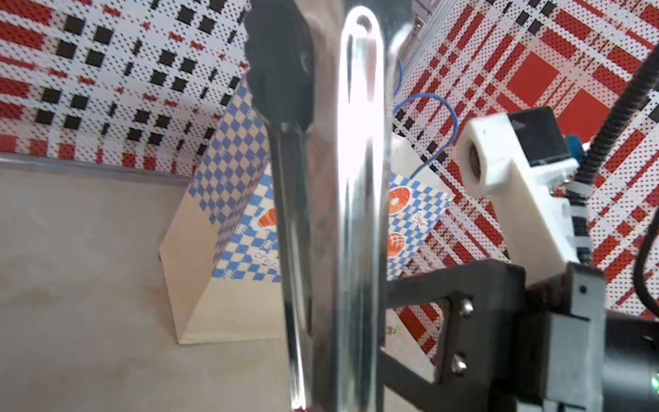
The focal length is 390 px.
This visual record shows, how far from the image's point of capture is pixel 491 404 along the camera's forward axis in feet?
0.43

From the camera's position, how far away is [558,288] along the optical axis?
0.13m

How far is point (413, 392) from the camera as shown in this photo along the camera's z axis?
0.469 ft

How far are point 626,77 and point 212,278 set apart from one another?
0.66 m

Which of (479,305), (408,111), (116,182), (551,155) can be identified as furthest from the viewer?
(408,111)

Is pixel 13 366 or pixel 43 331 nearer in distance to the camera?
pixel 13 366

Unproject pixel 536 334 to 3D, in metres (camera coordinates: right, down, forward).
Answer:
(0.071, 0.041, 0.122)

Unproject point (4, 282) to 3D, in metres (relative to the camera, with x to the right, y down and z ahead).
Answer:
(-0.311, 0.073, 0.466)

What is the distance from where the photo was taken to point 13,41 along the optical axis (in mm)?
563

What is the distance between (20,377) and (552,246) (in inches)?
17.87

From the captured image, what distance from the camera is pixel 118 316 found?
492 mm

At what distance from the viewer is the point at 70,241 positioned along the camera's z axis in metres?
0.54

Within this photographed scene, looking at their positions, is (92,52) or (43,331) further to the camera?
(92,52)

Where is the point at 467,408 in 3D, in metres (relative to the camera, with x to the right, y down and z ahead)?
(0.050, 0.069, 0.133)

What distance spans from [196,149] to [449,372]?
2.331 feet

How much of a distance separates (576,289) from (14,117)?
708 millimetres

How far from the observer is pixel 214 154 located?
52.1 centimetres

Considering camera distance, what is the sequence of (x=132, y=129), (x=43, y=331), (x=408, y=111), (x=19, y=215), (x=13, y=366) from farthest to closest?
(x=408, y=111)
(x=132, y=129)
(x=19, y=215)
(x=43, y=331)
(x=13, y=366)

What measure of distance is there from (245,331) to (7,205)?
0.29 meters

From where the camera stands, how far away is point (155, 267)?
0.57 metres

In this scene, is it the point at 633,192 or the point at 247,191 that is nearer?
the point at 247,191

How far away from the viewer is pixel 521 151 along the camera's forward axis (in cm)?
17.3

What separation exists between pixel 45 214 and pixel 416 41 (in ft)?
2.16
